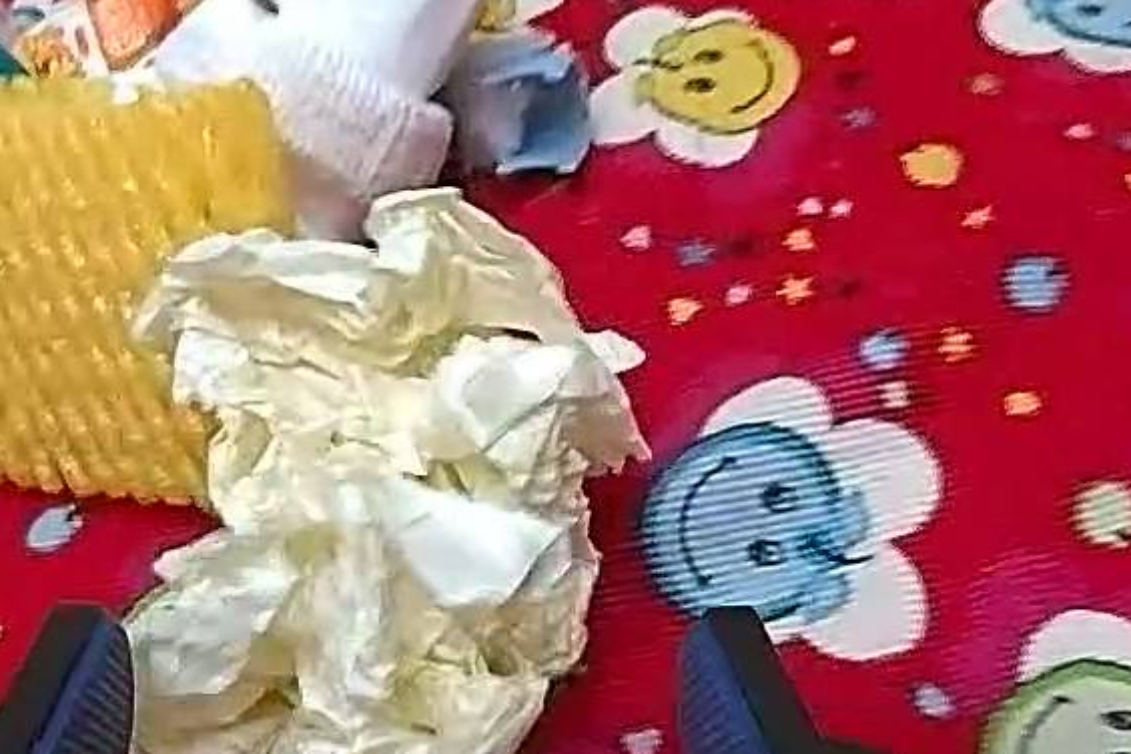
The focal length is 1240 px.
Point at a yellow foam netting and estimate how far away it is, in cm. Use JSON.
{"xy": [3, 219], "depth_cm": 16.5}
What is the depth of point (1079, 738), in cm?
11.9
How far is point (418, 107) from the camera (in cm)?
17.1
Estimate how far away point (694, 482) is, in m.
0.155
